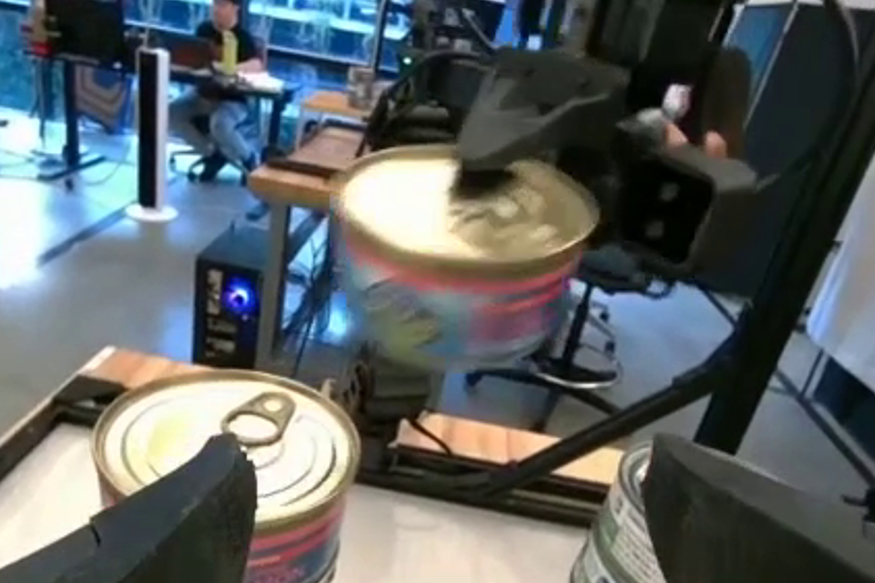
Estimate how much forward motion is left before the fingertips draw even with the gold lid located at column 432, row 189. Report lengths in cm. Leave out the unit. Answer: 14.2
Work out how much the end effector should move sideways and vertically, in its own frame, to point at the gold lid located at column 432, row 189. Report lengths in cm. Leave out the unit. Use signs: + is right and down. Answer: [0.5, -3.0]
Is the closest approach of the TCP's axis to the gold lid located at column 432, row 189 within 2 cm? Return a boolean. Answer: false
